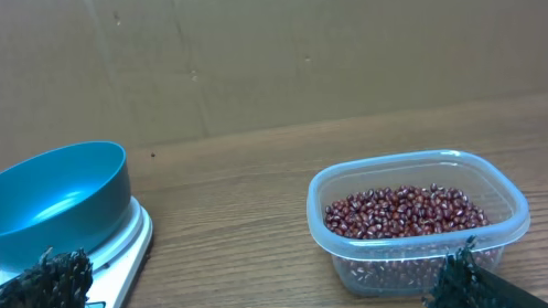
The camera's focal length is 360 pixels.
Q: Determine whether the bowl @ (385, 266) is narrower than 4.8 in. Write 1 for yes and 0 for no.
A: 0
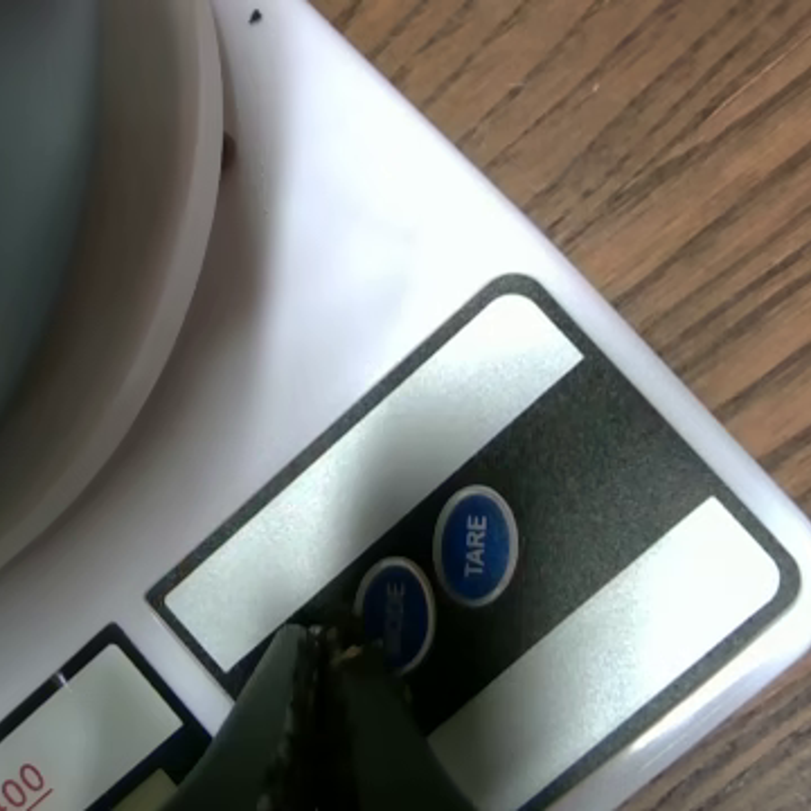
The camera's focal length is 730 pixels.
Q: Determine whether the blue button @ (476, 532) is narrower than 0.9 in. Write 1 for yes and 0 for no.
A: 1
